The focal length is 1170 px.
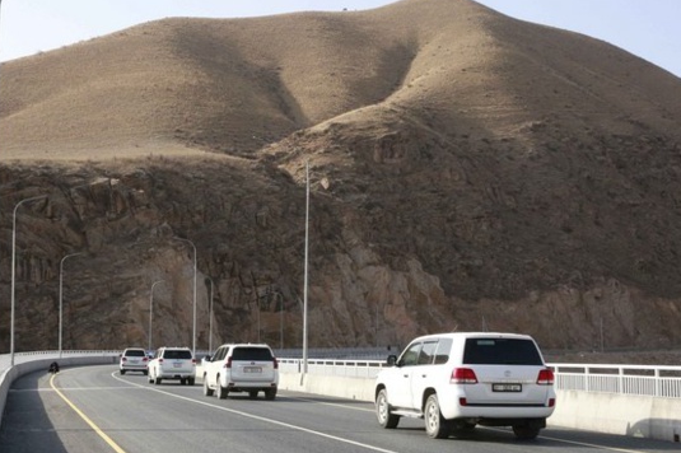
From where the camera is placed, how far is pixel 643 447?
1951cm

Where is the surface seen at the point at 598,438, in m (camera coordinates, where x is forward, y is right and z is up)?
(21.59, 4.72, -3.88)

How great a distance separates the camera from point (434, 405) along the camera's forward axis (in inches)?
804

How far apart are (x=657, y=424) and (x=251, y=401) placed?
15.0 meters

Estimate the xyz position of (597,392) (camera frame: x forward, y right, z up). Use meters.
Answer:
(24.23, 5.27, -3.41)

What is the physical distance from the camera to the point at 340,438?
65.8ft

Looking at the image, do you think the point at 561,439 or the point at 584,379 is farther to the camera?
the point at 584,379

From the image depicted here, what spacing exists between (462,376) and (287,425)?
16.0 ft

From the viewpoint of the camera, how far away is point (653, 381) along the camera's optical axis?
23.0 m

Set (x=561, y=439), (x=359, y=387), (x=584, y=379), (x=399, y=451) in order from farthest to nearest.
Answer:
(x=359, y=387), (x=584, y=379), (x=561, y=439), (x=399, y=451)

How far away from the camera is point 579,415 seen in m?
24.6

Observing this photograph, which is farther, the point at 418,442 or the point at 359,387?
the point at 359,387

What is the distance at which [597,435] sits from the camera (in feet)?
73.5

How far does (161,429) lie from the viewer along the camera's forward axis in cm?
2200

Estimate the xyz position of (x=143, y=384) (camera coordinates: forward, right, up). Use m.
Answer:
(46.68, -7.91, -6.35)

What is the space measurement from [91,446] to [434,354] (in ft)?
20.3

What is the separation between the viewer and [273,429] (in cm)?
2205

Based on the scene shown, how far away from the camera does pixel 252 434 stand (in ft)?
67.9

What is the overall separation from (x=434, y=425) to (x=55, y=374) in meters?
42.4

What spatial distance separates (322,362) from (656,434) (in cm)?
2659

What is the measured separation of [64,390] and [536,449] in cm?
2594

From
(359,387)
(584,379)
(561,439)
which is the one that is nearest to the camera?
(561,439)

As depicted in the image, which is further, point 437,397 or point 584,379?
point 584,379
